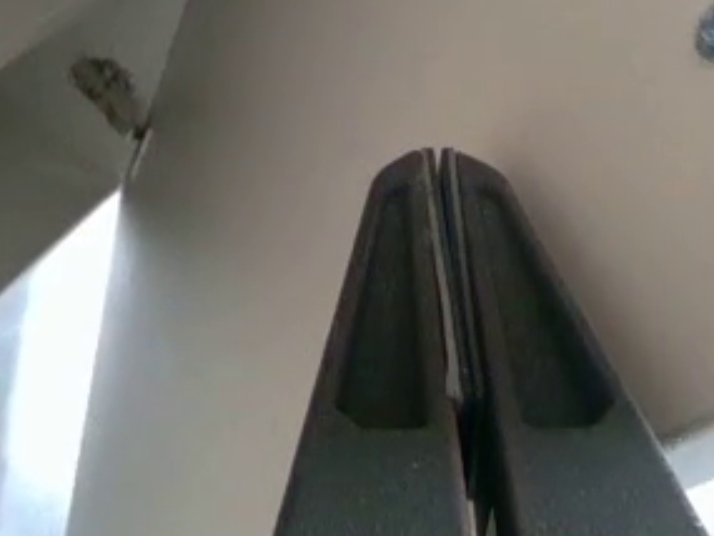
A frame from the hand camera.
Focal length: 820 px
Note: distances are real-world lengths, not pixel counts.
Question: Between point [141, 48] and point [146, 41], what's the distance? Reply in plain English.
Answer: Approximately 0.9 centimeters.

Question: Please tell me the depth of point [91, 141] as seen from the camera. Reply in plain English.
Answer: About 63.3 centimeters.

Question: Need to know if point [16, 36] is further from the camera than point [101, 61]. (yes/no)
Answer: no

Question: Check: point [146, 81] nearer than 100 centimeters to camera? (yes/no)
Answer: yes

Question: Camera distance of point [146, 41]? Reply in plain English.
Answer: Roughly 54.7 centimeters.

